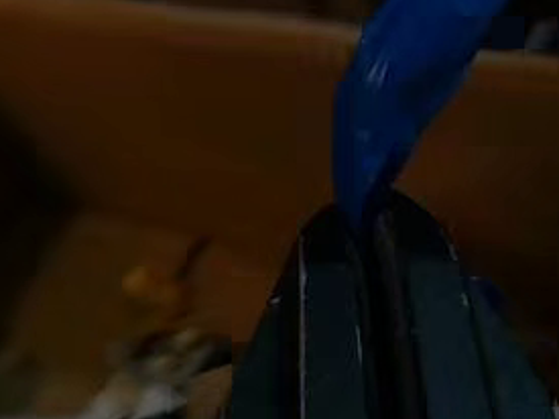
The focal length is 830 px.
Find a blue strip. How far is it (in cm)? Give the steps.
Pixel: (444, 23)
Edges: (383, 2), (472, 55)
Apparent span = √((472 - 383)² + (55 - 2)²) = 104 px
Real span ≈ 1.3 cm
Depth = focal length · real span / apparent span = 830 · 1.3 / 104 = 10.4 cm
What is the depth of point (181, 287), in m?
0.457
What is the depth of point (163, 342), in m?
0.439
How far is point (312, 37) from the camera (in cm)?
32.4
